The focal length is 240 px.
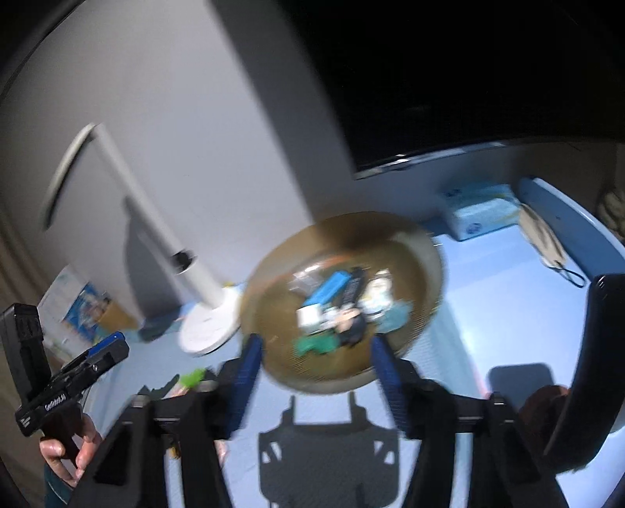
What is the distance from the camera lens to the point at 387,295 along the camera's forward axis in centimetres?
30.4

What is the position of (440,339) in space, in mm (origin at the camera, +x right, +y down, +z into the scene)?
(144, 72, 242)

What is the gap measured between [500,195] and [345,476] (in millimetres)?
456

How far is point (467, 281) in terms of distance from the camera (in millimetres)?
291

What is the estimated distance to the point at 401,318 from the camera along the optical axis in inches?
10.58

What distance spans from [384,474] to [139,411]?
220 millimetres

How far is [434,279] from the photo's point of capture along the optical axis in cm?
25.7

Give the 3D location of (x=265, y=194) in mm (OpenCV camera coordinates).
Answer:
(-83, -137, 379)

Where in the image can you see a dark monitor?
[469, 78]

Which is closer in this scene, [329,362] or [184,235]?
[329,362]

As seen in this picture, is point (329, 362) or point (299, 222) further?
point (299, 222)

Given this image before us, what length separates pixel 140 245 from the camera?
0.426 m

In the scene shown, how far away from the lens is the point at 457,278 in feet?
0.990

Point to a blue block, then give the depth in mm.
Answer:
[332,289], 355 mm

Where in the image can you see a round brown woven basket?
(274, 281)

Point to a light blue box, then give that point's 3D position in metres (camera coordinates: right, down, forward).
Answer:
[481,215], at (0.267, -0.098, 0.312)

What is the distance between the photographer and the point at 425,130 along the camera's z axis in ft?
0.720

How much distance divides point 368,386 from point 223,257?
1.183 ft

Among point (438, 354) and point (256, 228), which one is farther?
point (256, 228)

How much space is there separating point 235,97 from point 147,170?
8.19 inches

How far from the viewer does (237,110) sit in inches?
11.18
